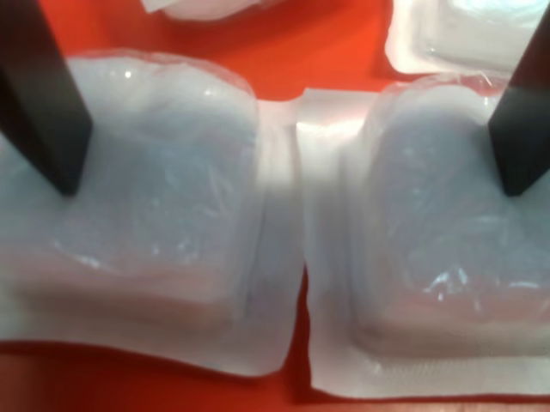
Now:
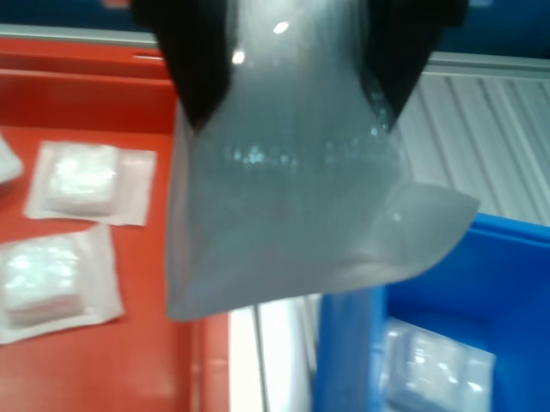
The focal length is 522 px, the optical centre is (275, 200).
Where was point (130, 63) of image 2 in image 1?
out of view
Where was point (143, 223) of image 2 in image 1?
out of view
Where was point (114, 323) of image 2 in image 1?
out of view
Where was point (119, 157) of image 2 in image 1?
out of view
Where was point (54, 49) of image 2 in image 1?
out of view
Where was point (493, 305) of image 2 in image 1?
out of view
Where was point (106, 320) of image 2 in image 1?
out of view
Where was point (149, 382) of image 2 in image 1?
out of view
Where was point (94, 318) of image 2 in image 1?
out of view
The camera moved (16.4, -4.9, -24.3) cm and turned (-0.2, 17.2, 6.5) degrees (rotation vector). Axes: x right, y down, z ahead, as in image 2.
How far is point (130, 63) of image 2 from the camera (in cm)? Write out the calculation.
In image 1: out of view, so can't triangulate
Estimated depth ≈ 39.3 cm
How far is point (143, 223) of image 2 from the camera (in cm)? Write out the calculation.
In image 1: out of view, so can't triangulate
Estimated depth ≈ 40.6 cm
